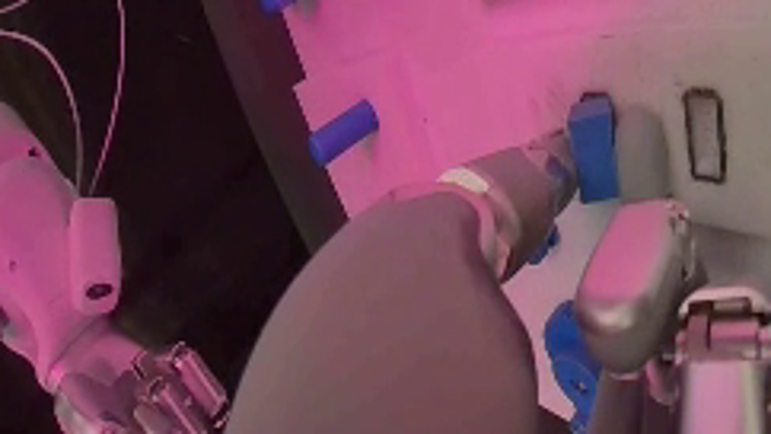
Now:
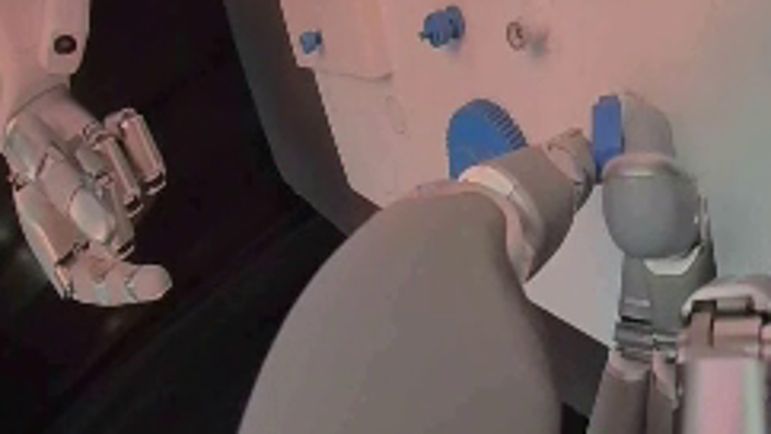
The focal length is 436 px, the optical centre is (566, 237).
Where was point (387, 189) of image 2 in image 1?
hidden
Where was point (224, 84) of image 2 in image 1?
[260, 198]
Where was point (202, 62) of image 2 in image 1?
[235, 180]
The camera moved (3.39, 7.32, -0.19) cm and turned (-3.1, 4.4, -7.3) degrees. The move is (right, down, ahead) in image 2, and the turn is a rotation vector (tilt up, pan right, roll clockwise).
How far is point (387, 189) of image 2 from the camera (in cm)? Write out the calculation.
Match in image 1: hidden, so can't triangulate
Depth ≈ 35.1 cm
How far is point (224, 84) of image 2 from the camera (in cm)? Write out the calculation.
Match in image 1: (260, 198)
Lens distortion: too large to triangulate
Depth ≈ 78.9 cm
